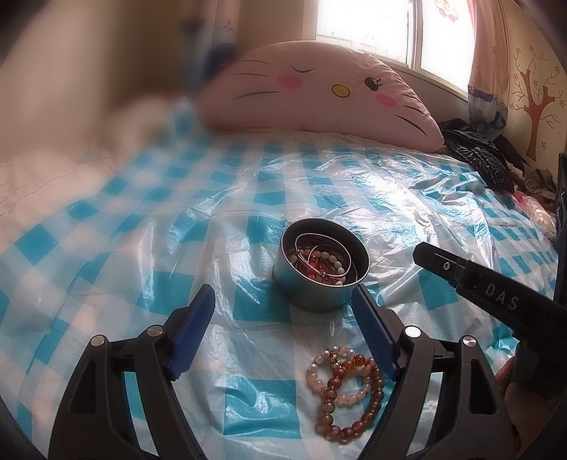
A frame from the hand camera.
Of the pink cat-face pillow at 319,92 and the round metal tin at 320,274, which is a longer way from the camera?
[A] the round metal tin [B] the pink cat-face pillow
B
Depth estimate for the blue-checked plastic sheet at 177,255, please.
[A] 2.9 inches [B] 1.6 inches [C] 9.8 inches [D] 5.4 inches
C
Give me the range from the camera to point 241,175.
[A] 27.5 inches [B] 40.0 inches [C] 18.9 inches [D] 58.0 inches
C
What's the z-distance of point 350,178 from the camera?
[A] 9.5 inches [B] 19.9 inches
B
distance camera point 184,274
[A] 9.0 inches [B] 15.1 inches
A
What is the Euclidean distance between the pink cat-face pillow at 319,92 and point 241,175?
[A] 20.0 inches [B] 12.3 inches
A
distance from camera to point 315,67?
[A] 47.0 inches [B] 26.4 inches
B
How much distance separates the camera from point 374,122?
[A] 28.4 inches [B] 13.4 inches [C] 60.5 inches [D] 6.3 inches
A
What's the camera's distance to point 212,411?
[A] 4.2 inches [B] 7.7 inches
A
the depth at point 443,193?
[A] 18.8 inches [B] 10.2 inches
A
